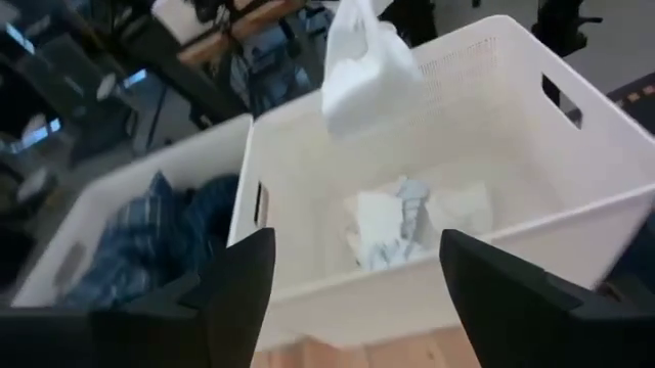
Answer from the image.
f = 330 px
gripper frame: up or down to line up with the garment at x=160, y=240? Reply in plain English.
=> In the tool frame, the vertical direction toward the garment at x=160, y=240 is down.
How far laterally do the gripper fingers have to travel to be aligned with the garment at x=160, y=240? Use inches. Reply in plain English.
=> To be in line with the garment at x=160, y=240, the fingertips should slide 9.9 inches to the left.
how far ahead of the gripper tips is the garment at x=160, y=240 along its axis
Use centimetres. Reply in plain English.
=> In the pointing direction, the distance still to close between the jaws and the garment at x=160, y=240 is 31.4 centimetres.
